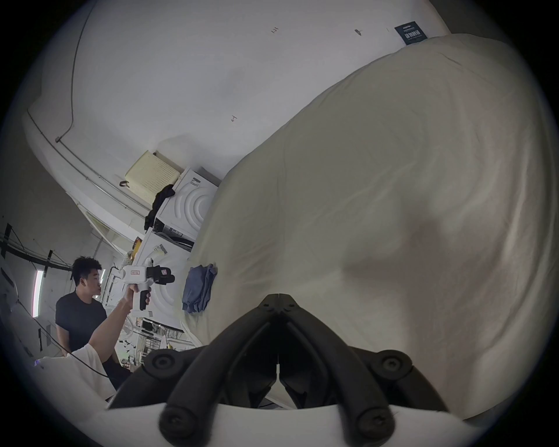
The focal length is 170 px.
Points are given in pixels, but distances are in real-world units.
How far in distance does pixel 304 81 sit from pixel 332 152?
0.746 metres

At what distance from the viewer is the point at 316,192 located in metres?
0.317

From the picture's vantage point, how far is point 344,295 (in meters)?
0.179

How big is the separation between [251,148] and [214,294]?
1.073 m

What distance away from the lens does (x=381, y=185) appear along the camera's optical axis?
0.208 metres

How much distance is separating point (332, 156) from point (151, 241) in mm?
1146

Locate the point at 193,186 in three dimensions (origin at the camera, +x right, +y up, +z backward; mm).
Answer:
(-718, 309, -1239)

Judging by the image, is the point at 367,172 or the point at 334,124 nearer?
the point at 367,172

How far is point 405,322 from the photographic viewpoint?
11.2cm

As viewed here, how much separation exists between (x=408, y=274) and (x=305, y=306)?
0.456 ft

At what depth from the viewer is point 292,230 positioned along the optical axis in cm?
31.4

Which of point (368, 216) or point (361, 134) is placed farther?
point (361, 134)

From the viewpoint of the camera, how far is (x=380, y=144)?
239 mm

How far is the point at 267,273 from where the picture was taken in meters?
0.307

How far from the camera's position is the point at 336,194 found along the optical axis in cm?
27.2

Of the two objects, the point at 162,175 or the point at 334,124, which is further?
the point at 162,175

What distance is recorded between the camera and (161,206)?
1.001 metres

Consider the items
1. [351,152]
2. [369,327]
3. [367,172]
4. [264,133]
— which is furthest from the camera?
[264,133]

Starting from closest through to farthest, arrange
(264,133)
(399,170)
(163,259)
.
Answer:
(399,170) < (163,259) < (264,133)

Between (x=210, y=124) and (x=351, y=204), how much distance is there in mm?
1231

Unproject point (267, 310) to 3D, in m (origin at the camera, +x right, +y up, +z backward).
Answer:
(-0.007, -0.048, -0.084)

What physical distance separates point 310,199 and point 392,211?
0.166 meters

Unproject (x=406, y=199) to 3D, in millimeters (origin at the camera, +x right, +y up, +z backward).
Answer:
(162, 31, -169)
